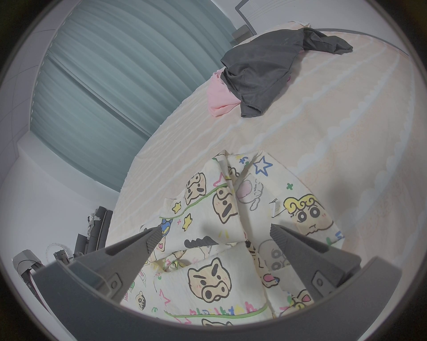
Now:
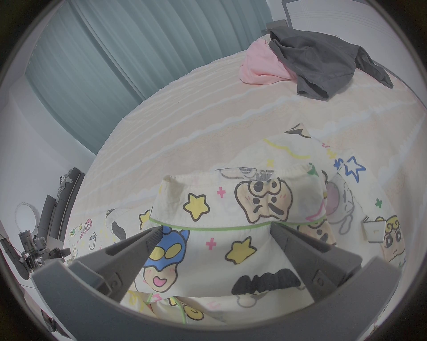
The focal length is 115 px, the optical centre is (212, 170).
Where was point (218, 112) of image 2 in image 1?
[195, 148]
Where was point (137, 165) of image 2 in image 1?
[154, 194]
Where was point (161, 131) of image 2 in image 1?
[165, 167]
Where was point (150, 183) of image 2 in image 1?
[163, 203]
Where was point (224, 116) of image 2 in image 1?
[198, 151]
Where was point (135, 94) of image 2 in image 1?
[141, 133]
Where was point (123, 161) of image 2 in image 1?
[144, 193]
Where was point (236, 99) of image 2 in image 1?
[206, 134]
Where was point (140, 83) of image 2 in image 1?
[143, 123]
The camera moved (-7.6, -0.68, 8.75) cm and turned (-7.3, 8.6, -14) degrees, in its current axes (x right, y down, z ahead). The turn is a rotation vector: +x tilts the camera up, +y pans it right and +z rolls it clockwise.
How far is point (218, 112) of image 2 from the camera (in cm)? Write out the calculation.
Same point in image 1: (195, 148)
Lens distortion: small
Without the rotation = (195, 148) rotated by (7.3, -8.6, 14) degrees = (184, 126)
Shift in x = 184 - 218 = -34 px
Pixels from centre = 184 - 212 = -28 px
Depth = (focal length * move right - pixels from centre * move ahead) / shift = (115 * (-7.6) - (-28) * 8.75) / (-34) = (-874 - (-245)) / (-34) = -629 / (-34) = 18.5 cm
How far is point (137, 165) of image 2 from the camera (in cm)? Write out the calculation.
Same point in image 1: (154, 194)
Lens distortion: too large to triangulate
Depth by eye ≈ 20.4 cm
